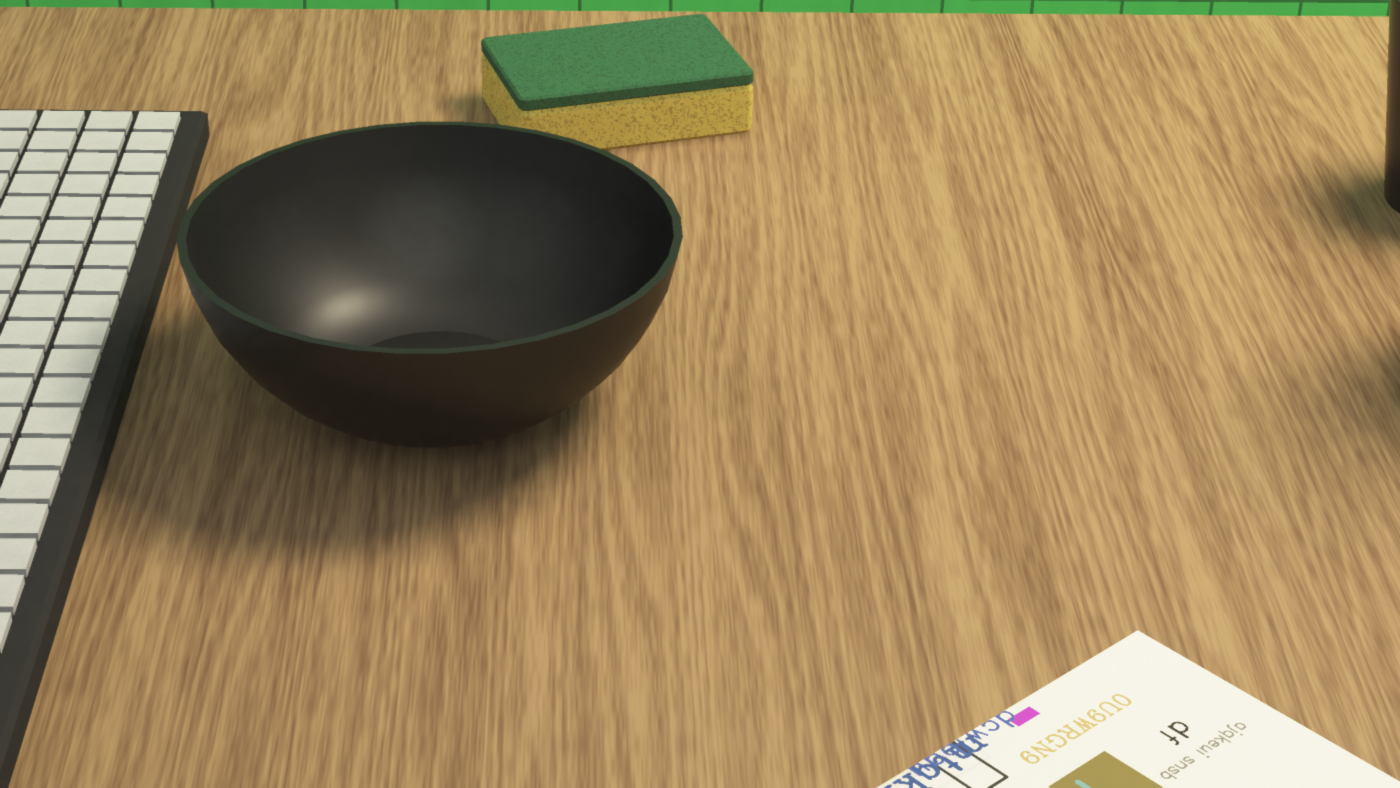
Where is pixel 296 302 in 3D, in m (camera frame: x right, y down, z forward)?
(-0.141, -0.032, 0.915)

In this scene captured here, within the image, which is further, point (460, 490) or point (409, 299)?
point (409, 299)

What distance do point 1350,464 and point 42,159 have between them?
502 millimetres

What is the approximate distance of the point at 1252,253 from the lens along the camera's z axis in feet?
3.289

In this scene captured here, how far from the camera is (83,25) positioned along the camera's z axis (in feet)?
3.817

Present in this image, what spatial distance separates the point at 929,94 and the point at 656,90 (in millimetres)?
132

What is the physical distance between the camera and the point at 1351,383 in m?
0.920

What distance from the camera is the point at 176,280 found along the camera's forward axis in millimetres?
964

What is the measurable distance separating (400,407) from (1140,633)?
0.238 metres

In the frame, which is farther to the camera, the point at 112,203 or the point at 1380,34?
the point at 1380,34

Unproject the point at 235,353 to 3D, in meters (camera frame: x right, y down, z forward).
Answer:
(-0.148, -0.013, 0.837)

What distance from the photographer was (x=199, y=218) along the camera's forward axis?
34.57 inches

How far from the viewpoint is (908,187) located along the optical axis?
104.4cm

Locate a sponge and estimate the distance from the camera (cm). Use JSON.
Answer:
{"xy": [620, 82], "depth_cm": 105.7}

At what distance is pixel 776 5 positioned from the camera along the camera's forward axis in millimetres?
1459

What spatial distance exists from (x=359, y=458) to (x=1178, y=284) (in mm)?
320

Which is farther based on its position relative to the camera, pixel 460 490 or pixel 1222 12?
pixel 1222 12

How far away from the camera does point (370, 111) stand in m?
1.093
